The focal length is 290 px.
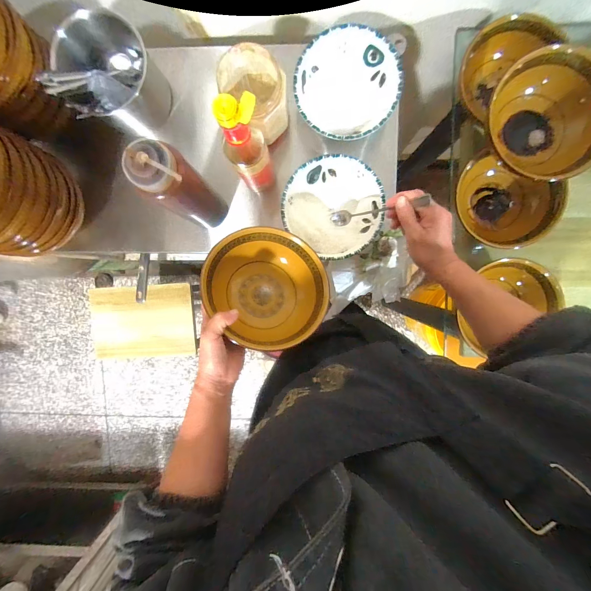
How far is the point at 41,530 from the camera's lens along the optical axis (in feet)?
4.83

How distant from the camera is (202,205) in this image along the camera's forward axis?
47.5 cm

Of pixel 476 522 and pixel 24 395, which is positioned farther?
pixel 24 395

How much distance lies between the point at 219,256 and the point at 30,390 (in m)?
1.73

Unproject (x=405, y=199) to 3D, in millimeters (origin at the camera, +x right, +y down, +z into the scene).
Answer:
(152, -133, 395)

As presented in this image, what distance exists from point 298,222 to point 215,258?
0.556 feet

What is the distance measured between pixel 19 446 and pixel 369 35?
2168 millimetres

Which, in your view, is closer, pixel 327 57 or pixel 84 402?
pixel 327 57

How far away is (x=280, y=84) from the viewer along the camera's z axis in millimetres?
425

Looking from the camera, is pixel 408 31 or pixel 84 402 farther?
pixel 84 402

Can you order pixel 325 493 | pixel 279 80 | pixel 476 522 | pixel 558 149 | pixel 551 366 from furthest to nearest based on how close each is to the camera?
pixel 558 149, pixel 279 80, pixel 551 366, pixel 325 493, pixel 476 522

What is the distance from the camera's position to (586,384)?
0.650 ft

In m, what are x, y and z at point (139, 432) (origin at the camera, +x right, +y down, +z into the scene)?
(-0.805, 0.706, 1.473)

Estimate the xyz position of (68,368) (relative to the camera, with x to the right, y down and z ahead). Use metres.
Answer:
(-1.147, 0.370, 1.445)

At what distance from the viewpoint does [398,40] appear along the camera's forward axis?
0.51 metres

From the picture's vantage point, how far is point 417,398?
0.23m

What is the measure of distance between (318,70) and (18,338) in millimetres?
1823

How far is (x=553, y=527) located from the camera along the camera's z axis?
13.8 centimetres

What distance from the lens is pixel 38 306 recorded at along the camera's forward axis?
1424 mm

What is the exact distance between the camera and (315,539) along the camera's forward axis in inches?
5.49

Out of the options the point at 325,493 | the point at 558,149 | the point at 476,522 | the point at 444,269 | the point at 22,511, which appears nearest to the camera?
the point at 476,522

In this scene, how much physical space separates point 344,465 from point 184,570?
0.18 metres

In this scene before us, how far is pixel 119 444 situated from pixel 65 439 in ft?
0.98
